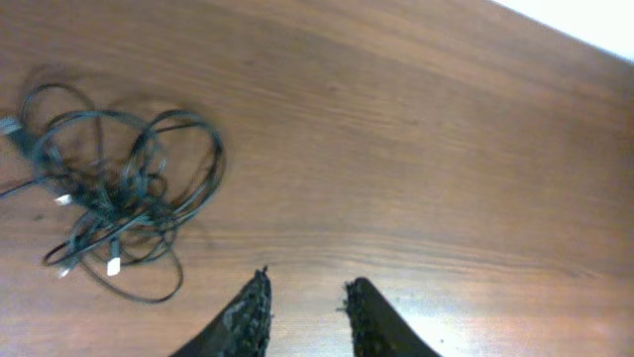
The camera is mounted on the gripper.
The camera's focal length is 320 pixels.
The spot at pixel (102, 134) and the spot at pixel (499, 178): which one is nearer to the camera? -> the spot at pixel (102, 134)
The spot at pixel (339, 247) and the spot at pixel (544, 193): which one is nearer to the camera? -> the spot at pixel (339, 247)
More than 60 centimetres between the camera and the spot at pixel (258, 181)? Answer yes or no. -> no
What's the depth to the spot at pixel (188, 38)? Round it. -> ~34 centimetres
If I'm looking through this camera, how far away is the spot at pixel (155, 316)? Round it. -> ~31 centimetres
Taking depth into account, what's the distance between the spot at pixel (155, 316) and the spot at pixel (499, 178)? Round it. -> ~49 centimetres
